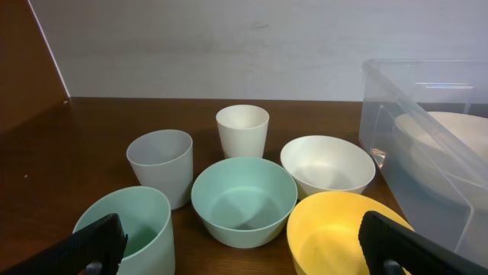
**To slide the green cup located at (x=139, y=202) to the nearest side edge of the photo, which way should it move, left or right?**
Left.

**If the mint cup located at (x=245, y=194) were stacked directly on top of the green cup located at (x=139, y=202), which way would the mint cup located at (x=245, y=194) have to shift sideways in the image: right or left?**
Left.

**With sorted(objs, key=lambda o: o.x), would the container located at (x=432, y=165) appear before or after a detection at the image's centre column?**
After.

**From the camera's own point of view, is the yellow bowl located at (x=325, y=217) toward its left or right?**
Right.

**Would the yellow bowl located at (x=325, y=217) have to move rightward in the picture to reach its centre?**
No.

